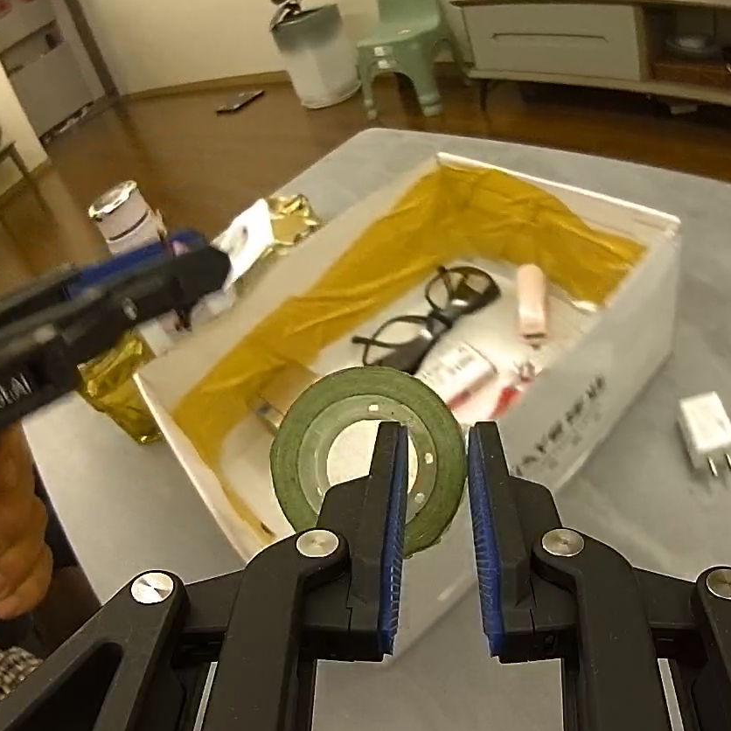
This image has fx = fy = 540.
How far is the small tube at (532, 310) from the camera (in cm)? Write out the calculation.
Physical size ~ 6.3 cm
Opposite edges: (530, 264), (534, 343)
Size in the image = sqrt((534 - 530)**2 + (343 - 264)**2) = 79 px
Depth = focal length * physical size / size in the image = 540 * 6.3 / 79 = 43.1 cm
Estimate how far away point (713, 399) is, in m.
0.318
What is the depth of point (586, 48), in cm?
144.5
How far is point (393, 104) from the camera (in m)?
2.170
